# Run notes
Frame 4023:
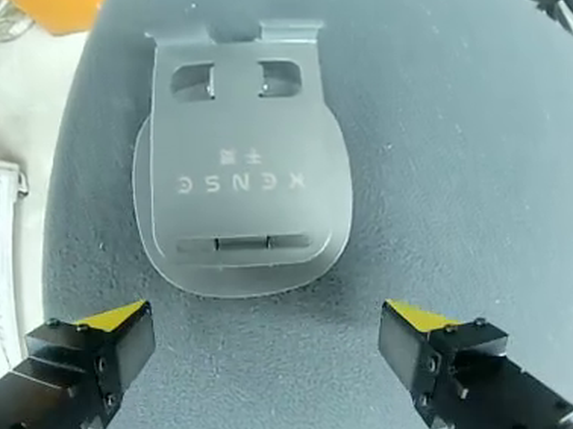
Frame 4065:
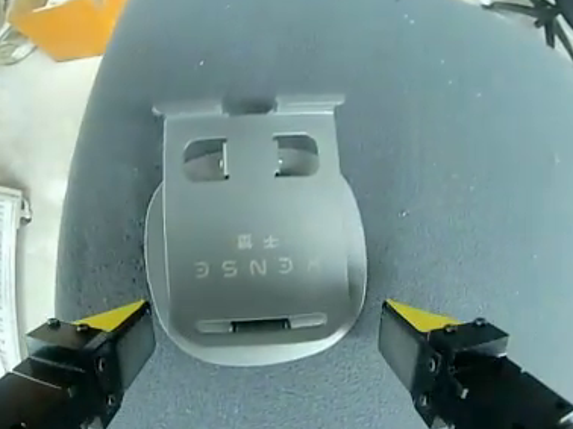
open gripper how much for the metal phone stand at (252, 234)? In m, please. 0.086
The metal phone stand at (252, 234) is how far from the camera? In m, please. 0.101
